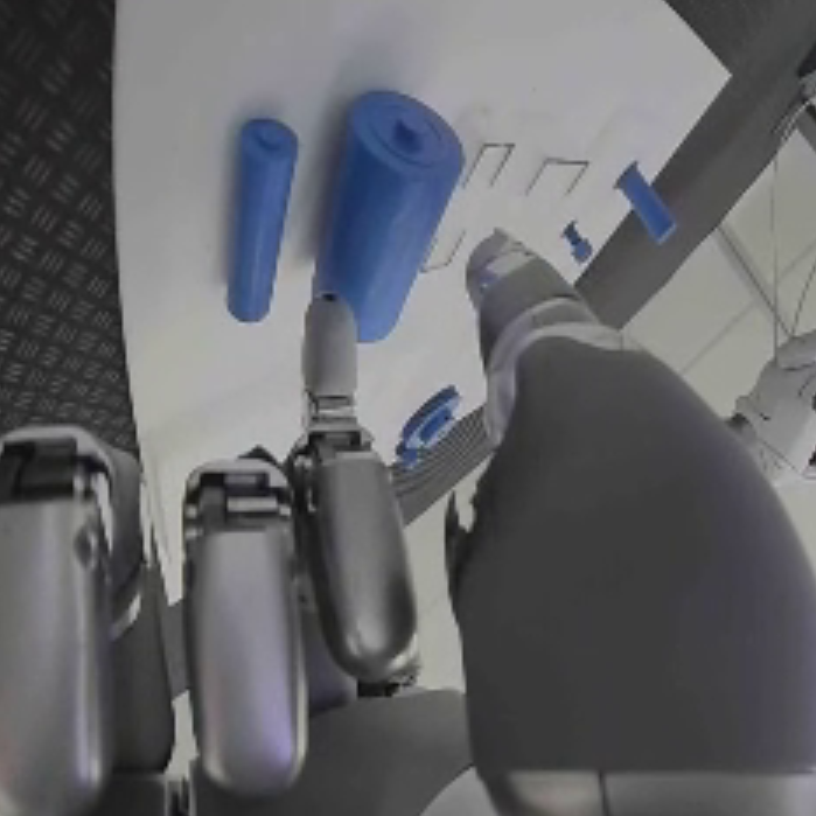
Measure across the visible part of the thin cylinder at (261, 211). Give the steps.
Actual span ≈ 4.9 cm
Endpoints: (254, 321), (268, 118)
Apparent span = sqrt((268 - 254)^2 + (321 - 118)^2) = 203 px
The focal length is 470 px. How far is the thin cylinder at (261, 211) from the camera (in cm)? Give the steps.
Depth = focal length * actual span / apparent span = 470 * 4.9 / 203 = 11.3 cm
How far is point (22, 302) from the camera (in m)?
0.092
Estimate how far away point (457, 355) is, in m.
0.346
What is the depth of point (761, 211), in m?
1.130
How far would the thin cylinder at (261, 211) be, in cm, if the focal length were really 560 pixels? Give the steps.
Depth = focal length * actual span / apparent span = 560 * 4.9 / 203 = 13.5 cm
